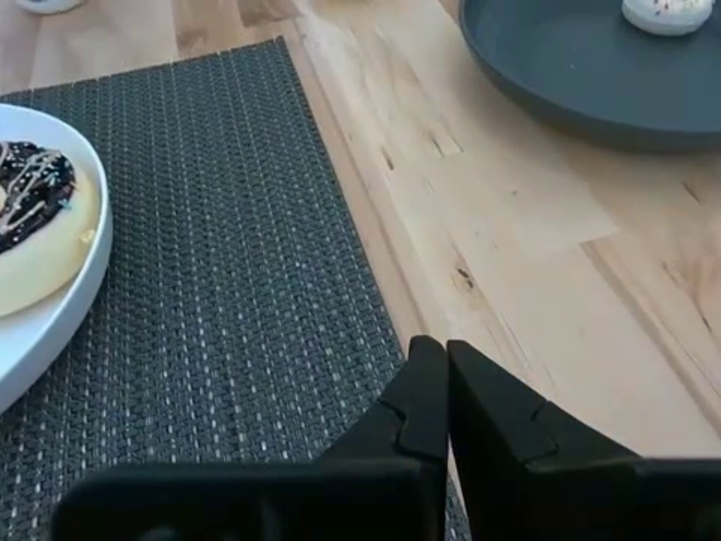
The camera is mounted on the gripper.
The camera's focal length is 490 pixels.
Need depth of the spot at (x=430, y=191) from the camera.
Its depth is about 22.7 cm.
What's the range from the camera to the spot at (x=247, y=355)?
It's roughly 18.4 cm from the lens.
Who is nearer to the camera, the spot at (x=565, y=221) or the spot at (x=30, y=483)?
The spot at (x=30, y=483) is closer to the camera.
